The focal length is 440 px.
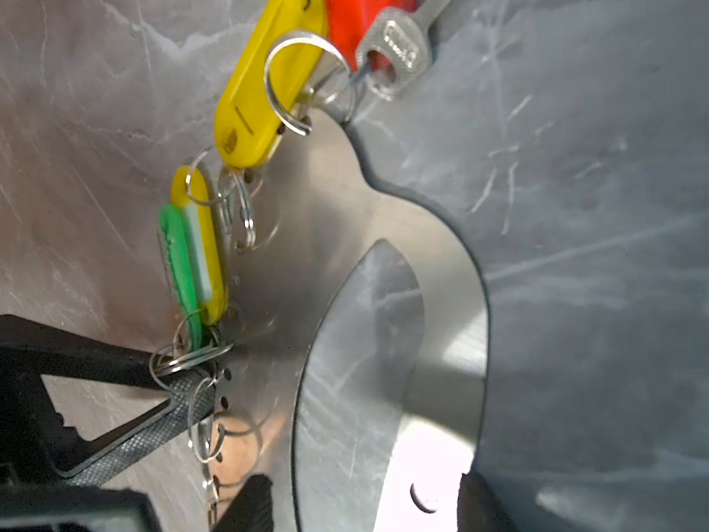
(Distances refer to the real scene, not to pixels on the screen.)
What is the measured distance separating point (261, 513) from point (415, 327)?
4.8 cm

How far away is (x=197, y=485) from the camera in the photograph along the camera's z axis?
0.170m

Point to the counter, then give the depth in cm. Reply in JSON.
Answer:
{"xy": [698, 209], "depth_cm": 6.6}

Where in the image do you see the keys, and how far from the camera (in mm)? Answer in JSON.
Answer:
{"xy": [402, 50], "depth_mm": 88}

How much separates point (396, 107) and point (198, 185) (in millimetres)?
71

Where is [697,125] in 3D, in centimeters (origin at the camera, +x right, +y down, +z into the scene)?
(5.2, -2.0, 6.5)

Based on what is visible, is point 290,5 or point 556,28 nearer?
point 556,28

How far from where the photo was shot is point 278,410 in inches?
5.30

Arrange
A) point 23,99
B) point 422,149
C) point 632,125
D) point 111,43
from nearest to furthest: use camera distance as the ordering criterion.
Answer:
point 632,125 < point 422,149 < point 111,43 < point 23,99

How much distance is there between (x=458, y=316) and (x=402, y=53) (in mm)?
53

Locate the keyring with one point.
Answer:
[305,38]

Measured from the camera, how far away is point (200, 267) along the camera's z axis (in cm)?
13.6

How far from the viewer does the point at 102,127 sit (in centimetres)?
17.7

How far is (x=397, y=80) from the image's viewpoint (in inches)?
3.62

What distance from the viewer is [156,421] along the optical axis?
0.485 feet

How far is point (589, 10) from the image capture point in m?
0.071

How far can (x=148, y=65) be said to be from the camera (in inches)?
5.96

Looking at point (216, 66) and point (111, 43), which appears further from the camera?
point (111, 43)

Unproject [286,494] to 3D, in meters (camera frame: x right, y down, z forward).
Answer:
(-0.021, 0.066, 0.138)

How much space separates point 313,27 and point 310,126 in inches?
0.85
